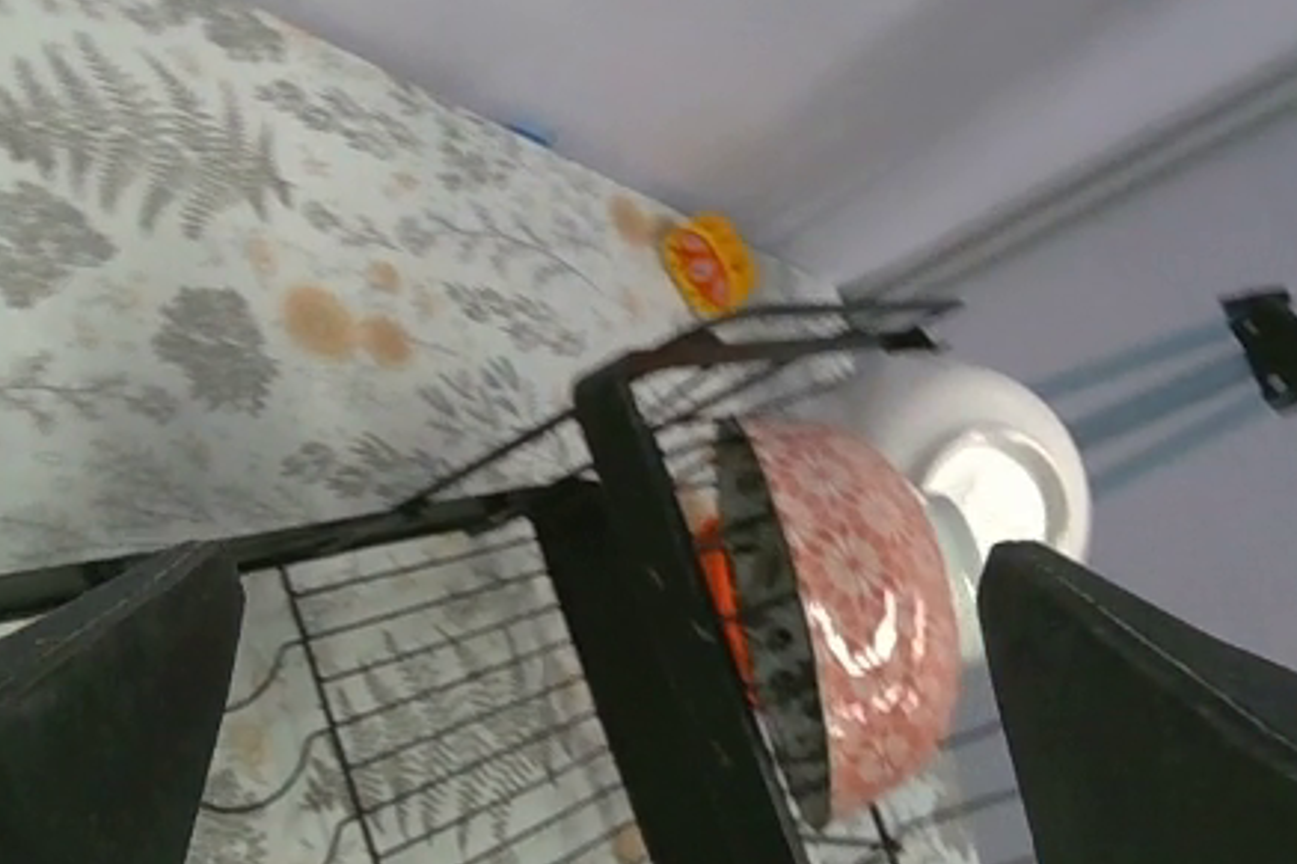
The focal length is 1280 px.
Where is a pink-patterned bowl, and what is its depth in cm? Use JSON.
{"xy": [844, 583], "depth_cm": 30.4}
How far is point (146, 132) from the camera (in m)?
0.574
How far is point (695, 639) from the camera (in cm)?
31.9
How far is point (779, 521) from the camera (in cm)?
30.9
